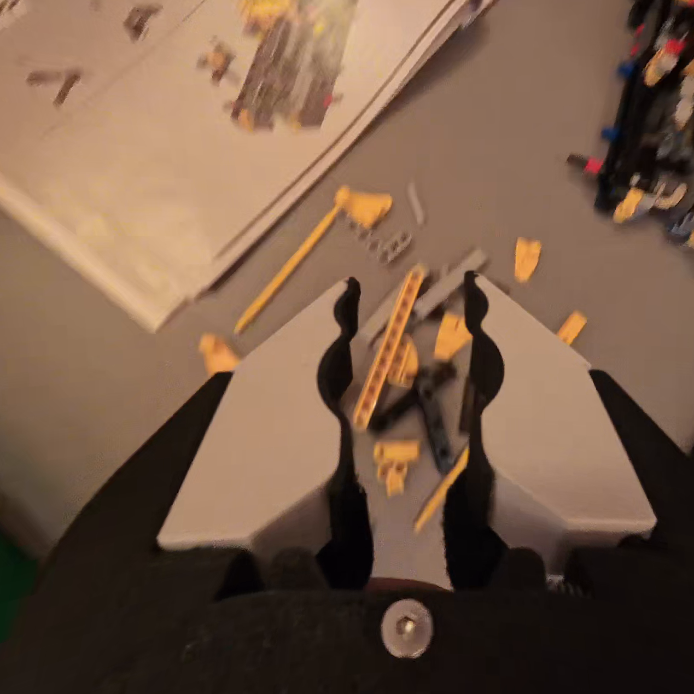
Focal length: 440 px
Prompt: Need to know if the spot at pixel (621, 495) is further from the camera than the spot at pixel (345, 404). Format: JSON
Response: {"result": false}

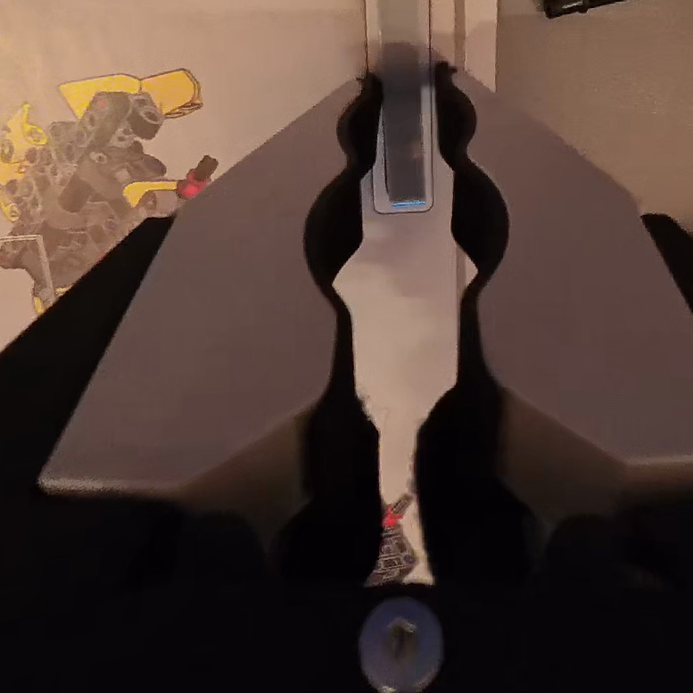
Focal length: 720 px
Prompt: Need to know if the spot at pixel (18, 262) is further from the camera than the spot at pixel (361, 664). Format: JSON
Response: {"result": true}

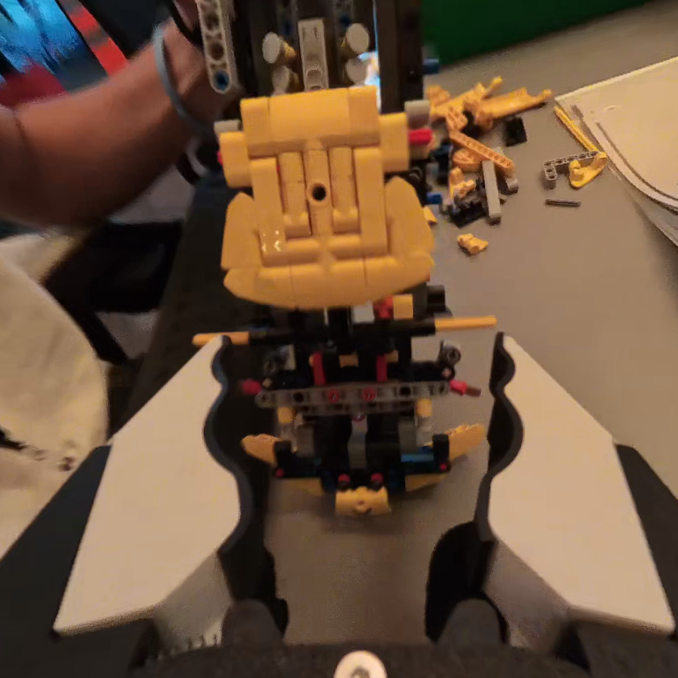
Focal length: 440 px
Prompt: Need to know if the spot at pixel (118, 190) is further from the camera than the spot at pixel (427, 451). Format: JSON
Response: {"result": true}

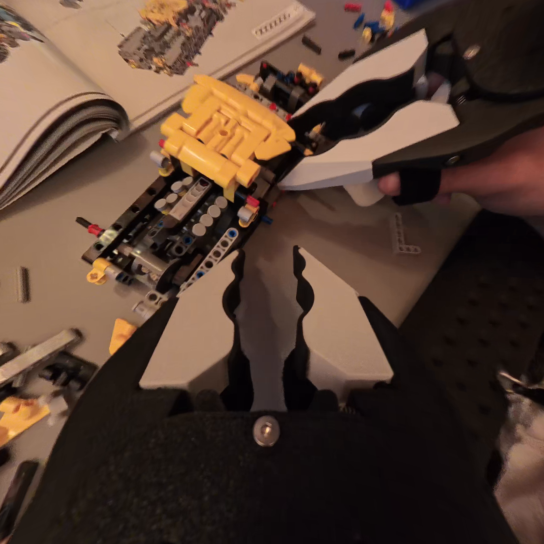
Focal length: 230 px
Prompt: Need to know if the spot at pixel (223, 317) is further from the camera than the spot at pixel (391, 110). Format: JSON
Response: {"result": false}

